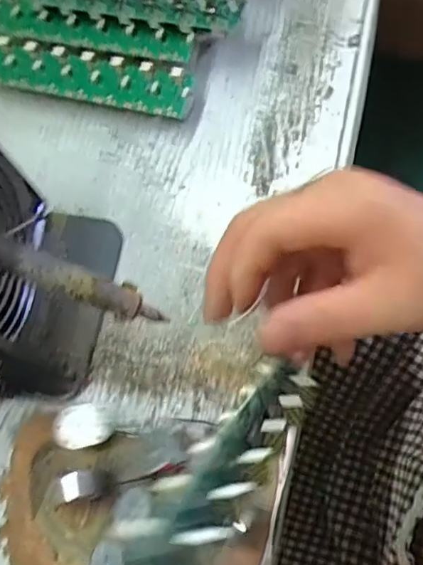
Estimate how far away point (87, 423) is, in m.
0.282
